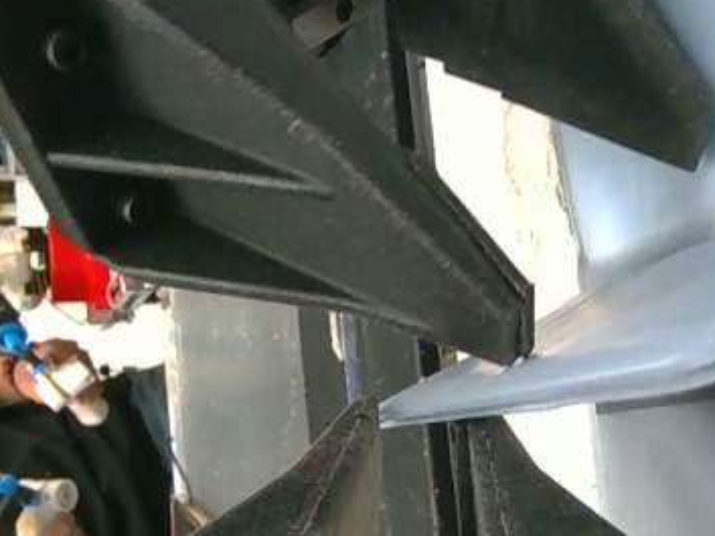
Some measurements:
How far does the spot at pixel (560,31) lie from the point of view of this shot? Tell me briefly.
Roughly 6.0 inches.
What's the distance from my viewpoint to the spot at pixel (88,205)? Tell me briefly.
Approximately 5.6 inches.
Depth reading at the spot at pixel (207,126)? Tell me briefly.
Looks like 4.8 inches.
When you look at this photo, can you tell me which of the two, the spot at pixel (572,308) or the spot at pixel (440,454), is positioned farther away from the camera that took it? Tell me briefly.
The spot at pixel (440,454), I'd say.
